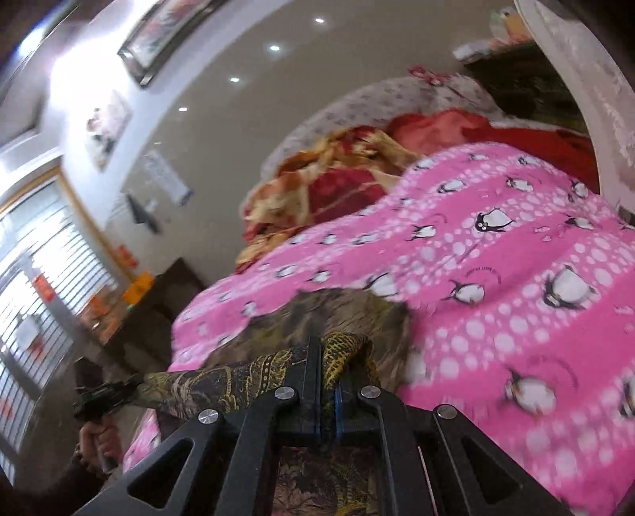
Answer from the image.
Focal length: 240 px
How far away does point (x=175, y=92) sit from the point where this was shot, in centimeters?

Roughly 100.3 cm.

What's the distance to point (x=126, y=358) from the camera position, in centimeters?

Estimated at 156.8 cm.

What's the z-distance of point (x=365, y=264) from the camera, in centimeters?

The depth is 37.6 cm.

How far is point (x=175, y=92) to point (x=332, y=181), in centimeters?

Just about 129.6 cm.

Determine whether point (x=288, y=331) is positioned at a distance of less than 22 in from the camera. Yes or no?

Yes

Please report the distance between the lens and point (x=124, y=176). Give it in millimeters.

I'd say 1403 mm.

